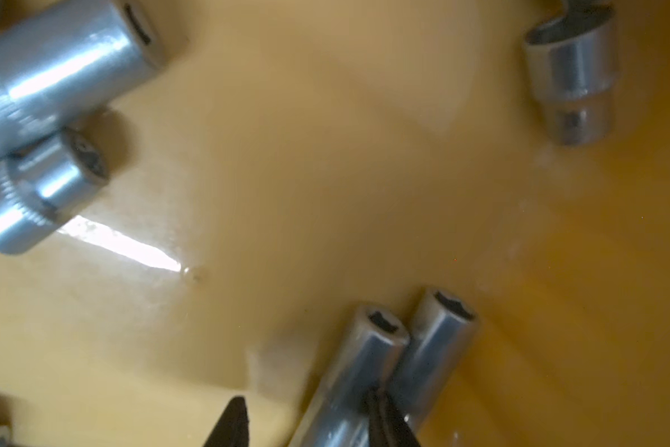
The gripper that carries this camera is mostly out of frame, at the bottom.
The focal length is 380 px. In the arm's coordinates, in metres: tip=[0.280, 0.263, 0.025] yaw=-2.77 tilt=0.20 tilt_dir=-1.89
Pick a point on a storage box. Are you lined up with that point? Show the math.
Storage box: pixel (316, 106)
Where the gripper would land: (319, 418)
Error right in the image ≈ 0.000 m
Error up in the image ≈ 0.071 m
Image right, in the arm's axes = (cos(yaw), sin(yaw)) = (cos(-2.77), sin(-2.77)) = (-0.932, -0.363)
Image up, in the arm's axes = (-sin(yaw), cos(yaw)) = (0.363, -0.932)
Move = error right × image right + error up × image up = 0.000 × (-0.932, -0.363) + 0.071 × (0.363, -0.932) = (0.026, -0.066) m
Goal = tip + move = (0.280, 0.263) + (0.026, -0.066) = (0.306, 0.197) m
Distance to move = √(0.026² + (-0.066)²) = 0.071 m
Lined up (within 0.02 m)? 0.071 ≥ 0.02, so no
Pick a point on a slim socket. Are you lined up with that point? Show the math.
Slim socket: pixel (351, 387)
Where the gripper would land: (319, 418)
Error right in the image ≈ 0.008 m
Error up in the image ≈ 0.010 m
Image right, in the arm's axes = (cos(yaw), sin(yaw)) = (cos(-2.77), sin(-2.77)) = (-0.932, -0.363)
Image up, in the arm's axes = (-sin(yaw), cos(yaw)) = (0.363, -0.932)
Move = error right × image right + error up × image up = 0.008 × (-0.932, -0.363) + 0.010 × (0.363, -0.932) = (-0.004, -0.012) m
Goal = tip + move = (0.280, 0.263) + (-0.004, -0.012) = (0.276, 0.251) m
Distance to move = √((-0.004)² + (-0.012)²) = 0.013 m
Lined up (within 0.02 m)? 0.013 < 0.02, so yes
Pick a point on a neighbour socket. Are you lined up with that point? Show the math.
Neighbour socket: pixel (434, 340)
Where the gripper would land: (319, 418)
Error right in the image ≈ 0.027 m
Error up in the image ≈ 0.020 m
Image right, in the arm's axes = (cos(yaw), sin(yaw)) = (cos(-2.77), sin(-2.77)) = (-0.932, -0.363)
Image up, in the arm's axes = (-sin(yaw), cos(yaw)) = (0.363, -0.932)
Move = error right × image right + error up × image up = 0.027 × (-0.932, -0.363) + 0.020 × (0.363, -0.932) = (-0.018, -0.028) m
Goal = tip + move = (0.280, 0.263) + (-0.018, -0.028) = (0.262, 0.235) m
Distance to move = √((-0.018)² + (-0.028)²) = 0.033 m
Lined up (within 0.02 m)? 0.033 ≥ 0.02, so no
